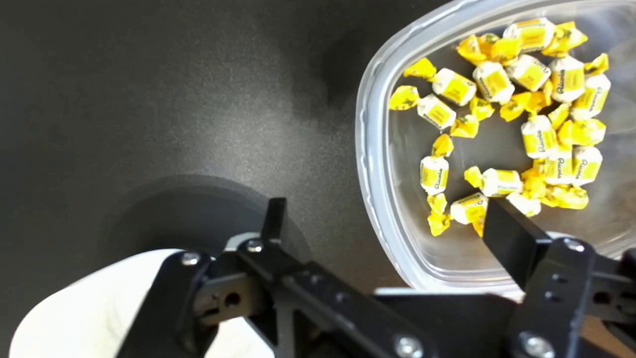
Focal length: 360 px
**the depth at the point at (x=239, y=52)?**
~0.224 m

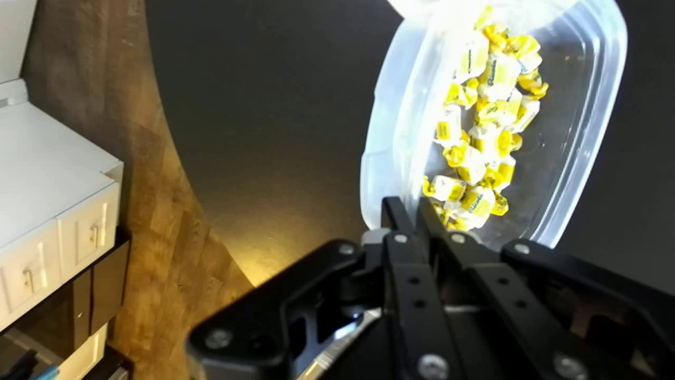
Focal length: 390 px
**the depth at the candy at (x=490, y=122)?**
~0.219 m

